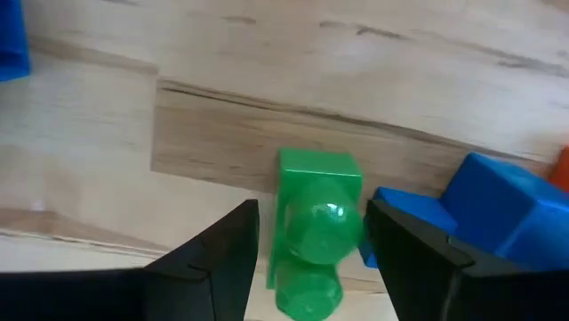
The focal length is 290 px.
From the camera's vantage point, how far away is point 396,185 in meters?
0.137

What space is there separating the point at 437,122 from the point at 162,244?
0.140 metres

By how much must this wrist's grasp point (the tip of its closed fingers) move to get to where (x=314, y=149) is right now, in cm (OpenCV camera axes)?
(0.0, -2.4, 1.6)

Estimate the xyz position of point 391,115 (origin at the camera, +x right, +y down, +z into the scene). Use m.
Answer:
(0.043, -0.019, 0.121)

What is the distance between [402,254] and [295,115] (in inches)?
2.56

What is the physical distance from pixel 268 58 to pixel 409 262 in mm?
82

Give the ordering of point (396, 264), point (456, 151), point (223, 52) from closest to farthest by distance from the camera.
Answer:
point (396, 264) < point (223, 52) < point (456, 151)

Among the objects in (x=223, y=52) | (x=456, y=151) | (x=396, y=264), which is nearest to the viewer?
(x=396, y=264)

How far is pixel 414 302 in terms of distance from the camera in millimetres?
75

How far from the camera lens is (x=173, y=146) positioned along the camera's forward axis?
0.120 meters

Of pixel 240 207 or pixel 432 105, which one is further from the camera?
pixel 432 105

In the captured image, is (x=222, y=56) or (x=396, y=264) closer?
(x=396, y=264)

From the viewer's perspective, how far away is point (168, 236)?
140mm

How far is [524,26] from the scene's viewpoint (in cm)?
10.9

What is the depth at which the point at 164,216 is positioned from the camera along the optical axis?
13.5cm

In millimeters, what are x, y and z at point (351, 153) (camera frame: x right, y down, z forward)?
(27, -3, 128)

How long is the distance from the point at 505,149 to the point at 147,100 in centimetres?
15.7

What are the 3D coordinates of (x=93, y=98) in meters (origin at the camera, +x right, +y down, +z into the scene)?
(-0.074, -0.024, 0.108)

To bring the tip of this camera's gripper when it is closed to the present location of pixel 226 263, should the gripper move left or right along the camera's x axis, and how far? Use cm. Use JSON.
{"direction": "left", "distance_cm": 2.5}

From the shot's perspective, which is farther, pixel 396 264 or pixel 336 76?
pixel 336 76

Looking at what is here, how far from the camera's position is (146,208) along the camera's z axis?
13.2 cm

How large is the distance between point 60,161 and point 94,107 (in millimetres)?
30

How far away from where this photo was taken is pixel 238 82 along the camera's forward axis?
110mm

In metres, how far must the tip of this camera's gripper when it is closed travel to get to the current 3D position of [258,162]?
0.035

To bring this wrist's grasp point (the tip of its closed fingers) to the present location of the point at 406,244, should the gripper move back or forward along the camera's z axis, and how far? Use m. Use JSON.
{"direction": "back", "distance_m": 0.031}

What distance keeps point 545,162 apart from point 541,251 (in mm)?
65

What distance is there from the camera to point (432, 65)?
0.371ft
